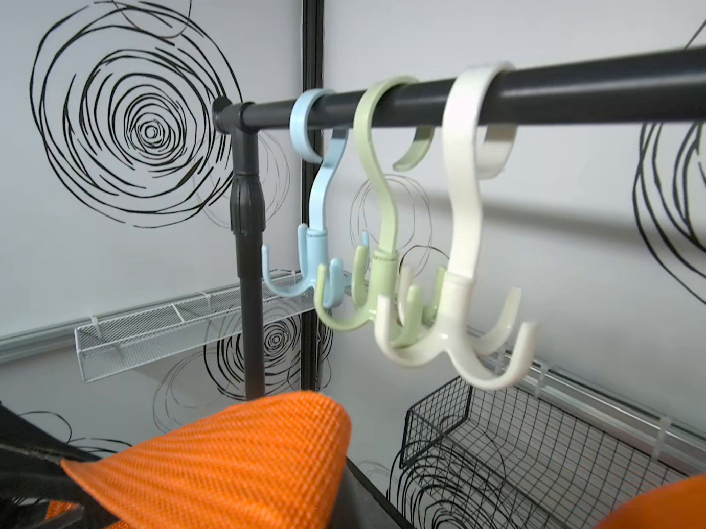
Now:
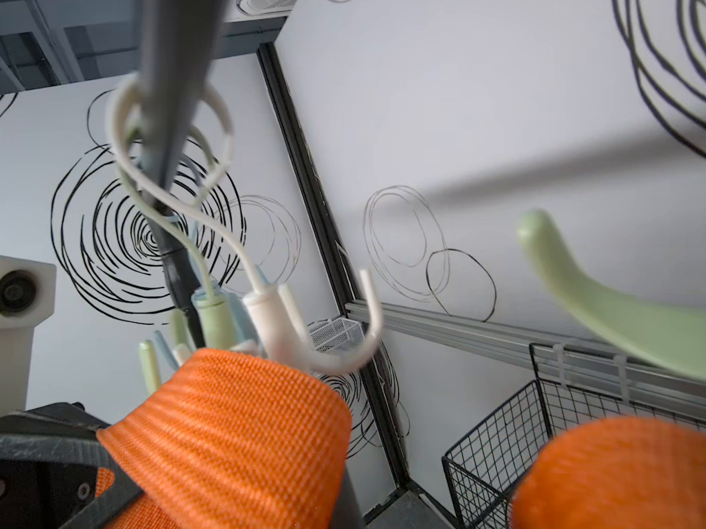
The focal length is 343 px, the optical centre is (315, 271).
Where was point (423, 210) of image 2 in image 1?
[421, 206]
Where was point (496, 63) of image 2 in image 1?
hidden
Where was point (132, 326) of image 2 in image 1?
[102, 218]
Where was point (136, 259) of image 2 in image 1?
[123, 148]
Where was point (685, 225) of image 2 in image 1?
[619, 292]
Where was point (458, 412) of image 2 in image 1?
[384, 378]
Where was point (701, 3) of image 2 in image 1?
[696, 151]
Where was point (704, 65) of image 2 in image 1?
[679, 192]
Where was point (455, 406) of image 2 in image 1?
[383, 372]
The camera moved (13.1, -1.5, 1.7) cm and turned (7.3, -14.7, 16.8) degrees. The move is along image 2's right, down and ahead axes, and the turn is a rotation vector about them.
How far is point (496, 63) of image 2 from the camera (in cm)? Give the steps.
Match in image 1: hidden, so can't triangulate
Estimated depth: about 33.2 cm
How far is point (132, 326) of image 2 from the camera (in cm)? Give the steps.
Match in image 1: (102, 218)
Lens distortion: small
Without the rotation = (102, 218) rotated by (-7.3, 14.7, -16.8) degrees = (209, 310)
Disparity in x = 209 - 132 = 77 px
Pixels from centre = 209 - 315 = -106 px
Depth = (focal length * move right - pixels from centre * move ahead) / disparity = (343 * 13.1 - (-106) * 1.7) / 77 = (4493.3 - (-180.2)) / 77 = 4673.5 / 77 = 60.7 cm
